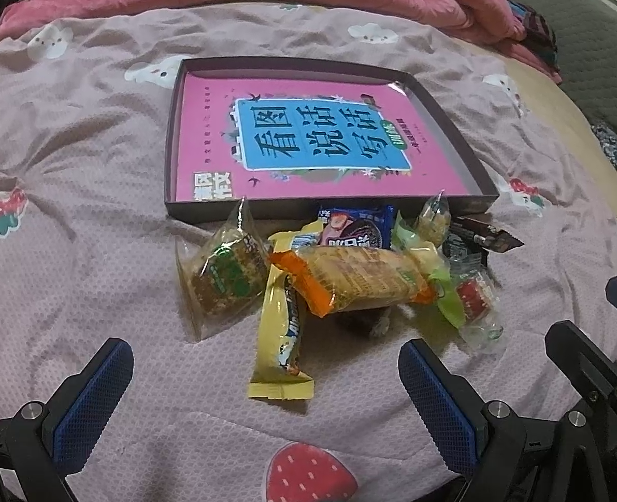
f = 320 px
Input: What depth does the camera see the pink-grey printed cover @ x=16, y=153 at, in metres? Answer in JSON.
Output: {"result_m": 0.213}
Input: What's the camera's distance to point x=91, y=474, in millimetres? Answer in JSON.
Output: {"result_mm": 121}
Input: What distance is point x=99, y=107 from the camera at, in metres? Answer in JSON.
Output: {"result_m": 0.253}
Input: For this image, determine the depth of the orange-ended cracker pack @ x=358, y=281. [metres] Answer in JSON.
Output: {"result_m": 0.163}
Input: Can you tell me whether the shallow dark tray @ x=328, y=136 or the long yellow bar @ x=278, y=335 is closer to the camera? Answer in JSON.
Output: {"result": "long yellow bar"}
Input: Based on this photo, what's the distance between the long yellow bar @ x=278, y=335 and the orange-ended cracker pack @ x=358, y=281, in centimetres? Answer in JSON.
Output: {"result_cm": 5.1}
